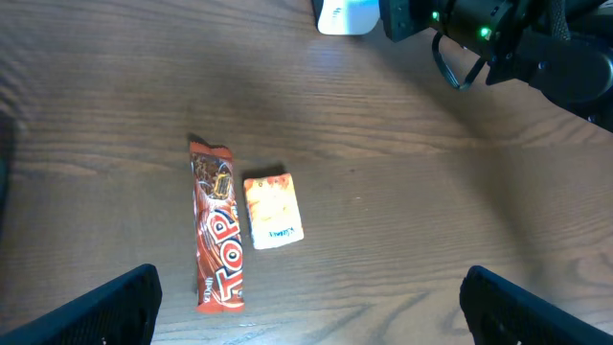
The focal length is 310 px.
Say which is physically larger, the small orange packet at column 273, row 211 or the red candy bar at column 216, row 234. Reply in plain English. If the red candy bar at column 216, row 234 and the small orange packet at column 273, row 211 were placed side by side, the bigger would be the red candy bar.
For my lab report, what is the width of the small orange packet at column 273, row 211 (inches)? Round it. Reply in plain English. Width-wise, the small orange packet at column 273, row 211 comes in at 2 inches.
